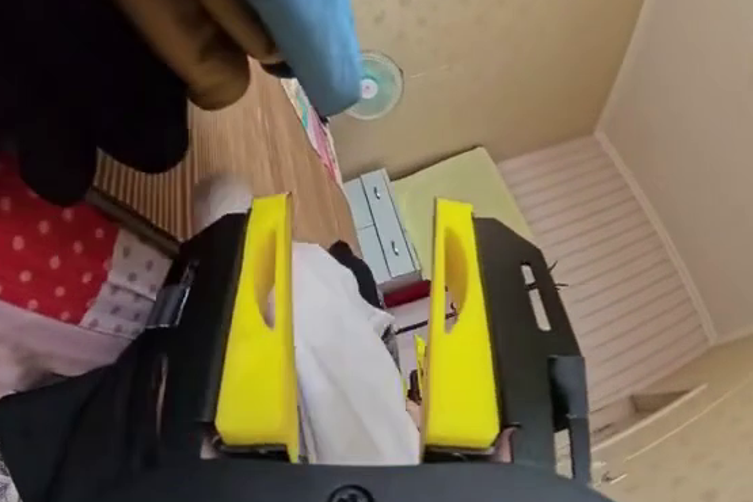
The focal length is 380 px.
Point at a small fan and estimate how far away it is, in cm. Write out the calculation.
Pixel: (383, 83)
Edges: (370, 120), (386, 57)
Apparent span = √((386 − 370)² + (120 − 57)²) = 65 px
Real span ≈ 53.8 cm
Distance = focal length × real span / apparent span = 380 × 53.8 / 65 = 314.5 cm
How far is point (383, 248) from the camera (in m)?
4.49
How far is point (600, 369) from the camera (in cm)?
408.6
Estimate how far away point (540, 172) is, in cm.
509.5
